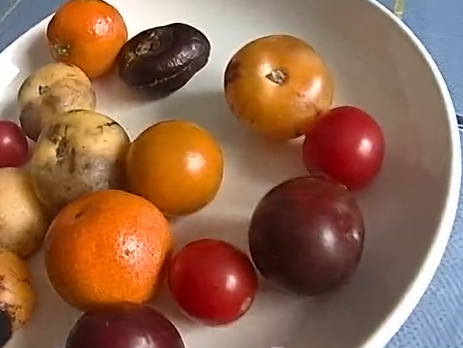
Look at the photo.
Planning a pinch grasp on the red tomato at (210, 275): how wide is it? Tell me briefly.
Roughly 2.8 centimeters.
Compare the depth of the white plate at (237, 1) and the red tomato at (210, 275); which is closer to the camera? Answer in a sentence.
The red tomato sits closer.
